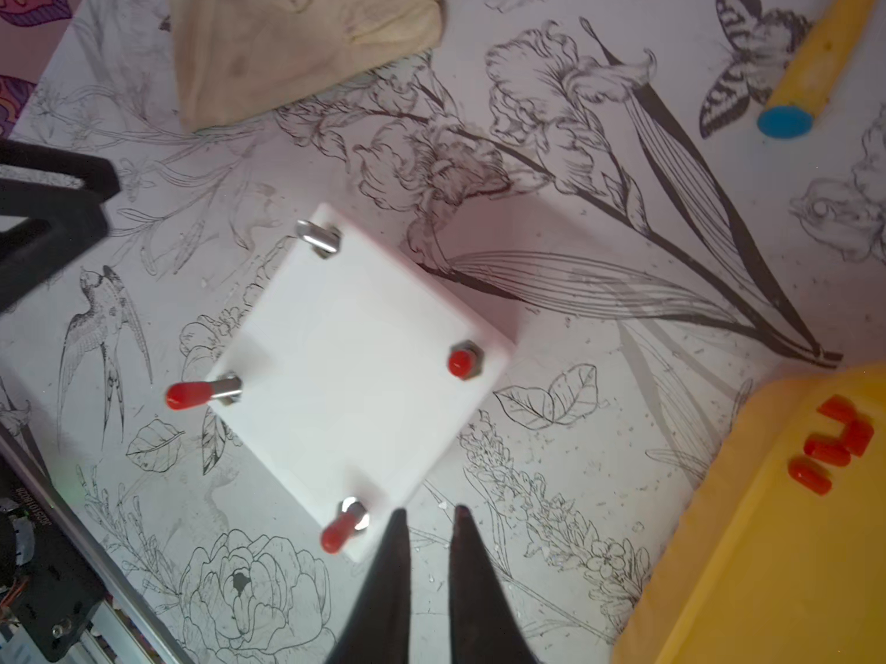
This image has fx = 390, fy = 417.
gripper advance to level with the white box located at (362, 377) ... 7.6 cm
claw alignment to the glove ... left: 9.9 cm and up: 13.0 cm
fingertips → the protruding screws ... 5.7 cm
TCP correction for the yellow tray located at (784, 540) ... right: 20.0 cm and down: 11.9 cm
required lateral move for the white box ... left
fingertip plane to the screw protection sleeves ... 10.0 cm
